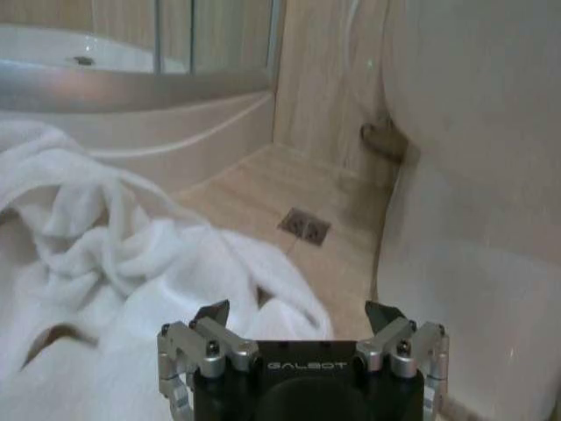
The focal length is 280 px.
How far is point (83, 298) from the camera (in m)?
0.383
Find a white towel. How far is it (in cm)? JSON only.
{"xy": [106, 260], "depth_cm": 38.2}
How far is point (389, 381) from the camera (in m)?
0.120
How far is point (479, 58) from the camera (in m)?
0.238
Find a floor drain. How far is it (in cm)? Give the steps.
Location: (299, 223)
Edge pixels: (285, 216), (325, 236)
Apparent span = sqrt((325 - 285)**2 + (236 - 216)**2) = 45 px
Physical span ~ 10.3 cm
Distance = focal length * physical span / apparent span = 280 * 10.3 / 45 = 64.1 cm
